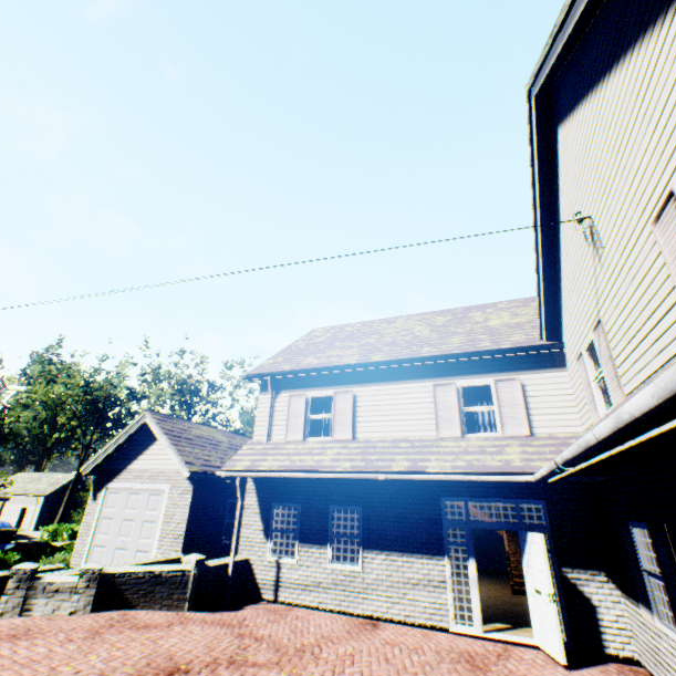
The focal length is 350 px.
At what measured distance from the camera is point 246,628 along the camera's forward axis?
788cm

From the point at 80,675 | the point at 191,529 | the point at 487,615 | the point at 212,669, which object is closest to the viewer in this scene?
the point at 80,675

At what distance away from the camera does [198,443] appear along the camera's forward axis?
48.9 feet

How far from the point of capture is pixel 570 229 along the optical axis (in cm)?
785

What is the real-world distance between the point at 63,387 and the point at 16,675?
122 feet

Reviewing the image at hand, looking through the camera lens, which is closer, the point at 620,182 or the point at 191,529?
the point at 620,182

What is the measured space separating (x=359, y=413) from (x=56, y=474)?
4781 cm

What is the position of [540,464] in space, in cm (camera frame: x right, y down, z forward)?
(474, 296, 832)

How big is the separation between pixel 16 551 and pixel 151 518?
21.6 feet

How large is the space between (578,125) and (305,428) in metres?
10.5

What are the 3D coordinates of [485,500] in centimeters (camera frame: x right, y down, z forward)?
(387, 428, 935)

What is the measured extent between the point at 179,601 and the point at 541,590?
8.39 metres

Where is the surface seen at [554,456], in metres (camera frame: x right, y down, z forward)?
(5.17, 2.83, 8.48)

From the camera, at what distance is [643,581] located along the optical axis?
6356mm

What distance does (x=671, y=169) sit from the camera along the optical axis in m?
4.00

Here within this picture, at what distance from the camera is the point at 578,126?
6.58m

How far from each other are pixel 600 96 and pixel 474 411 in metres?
7.85

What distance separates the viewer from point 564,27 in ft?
17.7

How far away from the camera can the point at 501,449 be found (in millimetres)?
9157

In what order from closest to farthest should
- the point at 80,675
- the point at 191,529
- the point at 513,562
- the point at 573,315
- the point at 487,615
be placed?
the point at 80,675 → the point at 573,315 → the point at 487,615 → the point at 191,529 → the point at 513,562

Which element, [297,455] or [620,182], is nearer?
[620,182]

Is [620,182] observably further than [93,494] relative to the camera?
No

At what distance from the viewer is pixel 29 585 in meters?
7.78
